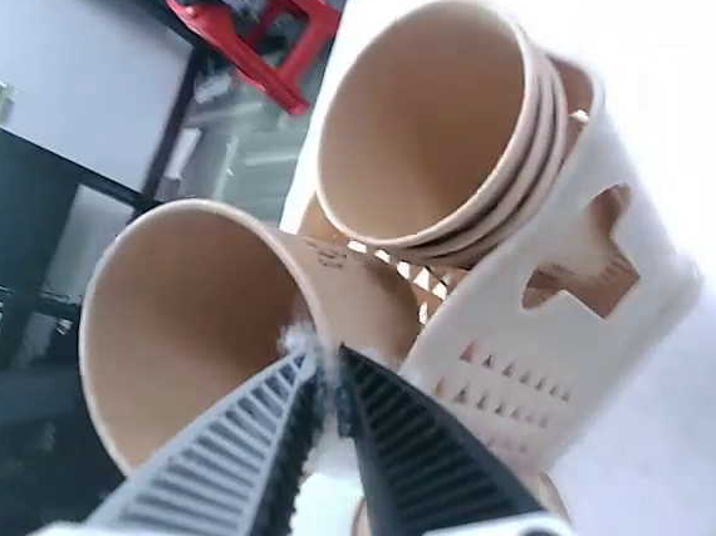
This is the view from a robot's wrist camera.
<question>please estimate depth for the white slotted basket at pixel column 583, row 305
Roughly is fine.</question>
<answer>21 centimetres</answer>
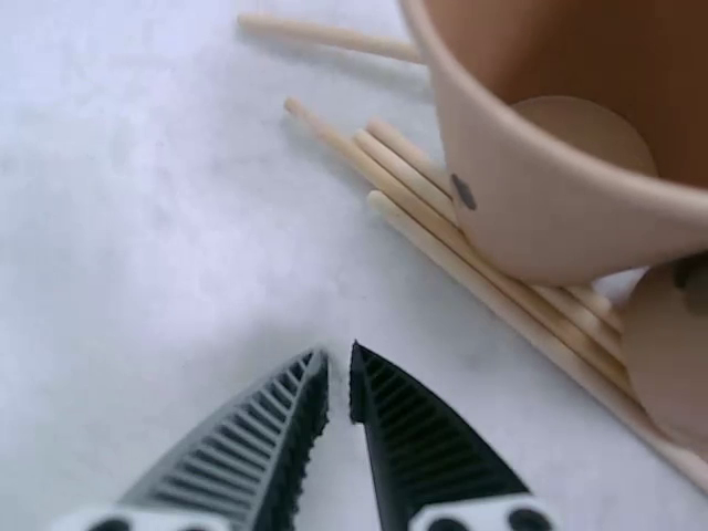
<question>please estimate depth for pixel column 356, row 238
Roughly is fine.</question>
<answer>15 centimetres</answer>
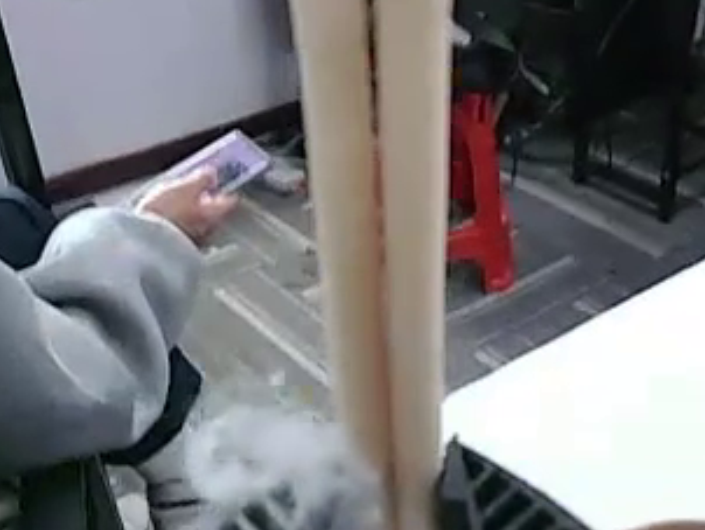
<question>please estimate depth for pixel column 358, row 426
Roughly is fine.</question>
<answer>13 centimetres</answer>
